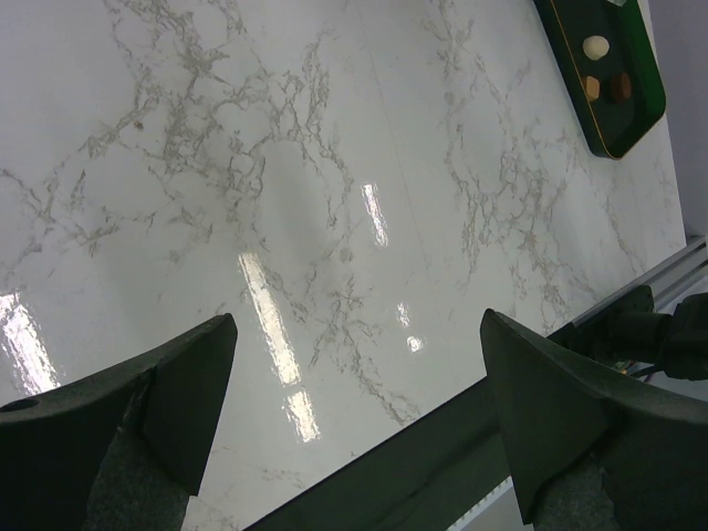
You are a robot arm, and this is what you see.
Does the camera see the point at [340, 29] from a shorter distance than the point at [618, 169]? Yes or no? yes
Does the camera see the point at [522, 426] from a shorter distance than the dark tray at [603, 127]? Yes or no? yes
Could you check if the point at [668, 513] is closer to the camera than 30 mm? Yes or no? no
What is the depth value of the point at [55, 50]? approx. 262 mm
So how far away from us is the point at [221, 250] in this picture? approx. 313 mm
